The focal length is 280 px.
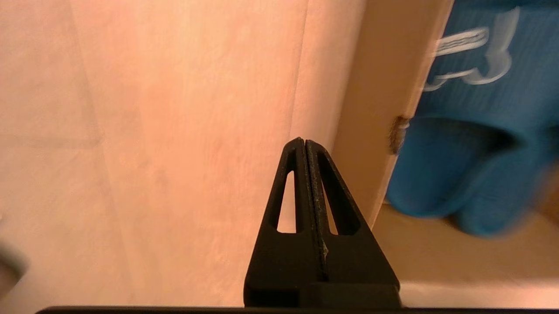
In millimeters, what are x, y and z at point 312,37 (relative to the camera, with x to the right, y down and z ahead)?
(31, -117, 266)

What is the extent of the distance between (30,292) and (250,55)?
52.2 cm

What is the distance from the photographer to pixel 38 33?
0.279 metres

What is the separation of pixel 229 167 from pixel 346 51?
179 mm

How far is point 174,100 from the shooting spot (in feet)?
0.974

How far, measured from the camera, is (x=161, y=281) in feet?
1.485

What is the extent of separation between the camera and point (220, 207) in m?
0.364

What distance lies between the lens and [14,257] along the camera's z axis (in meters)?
0.413

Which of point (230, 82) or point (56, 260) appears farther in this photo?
point (56, 260)

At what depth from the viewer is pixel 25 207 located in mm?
380

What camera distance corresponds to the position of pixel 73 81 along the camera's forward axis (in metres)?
0.300

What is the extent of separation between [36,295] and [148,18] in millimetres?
489

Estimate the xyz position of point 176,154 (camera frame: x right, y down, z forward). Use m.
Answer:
(-0.120, -0.008, 0.329)

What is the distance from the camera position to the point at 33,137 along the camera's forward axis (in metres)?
0.335

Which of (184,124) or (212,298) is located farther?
(212,298)

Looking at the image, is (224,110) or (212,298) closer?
(224,110)

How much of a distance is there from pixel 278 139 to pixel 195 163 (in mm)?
104

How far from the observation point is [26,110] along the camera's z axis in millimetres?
319

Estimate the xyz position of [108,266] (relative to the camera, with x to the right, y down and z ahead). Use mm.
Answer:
(-269, 166, 440)

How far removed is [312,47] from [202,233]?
278mm

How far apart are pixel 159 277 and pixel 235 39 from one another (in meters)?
0.381
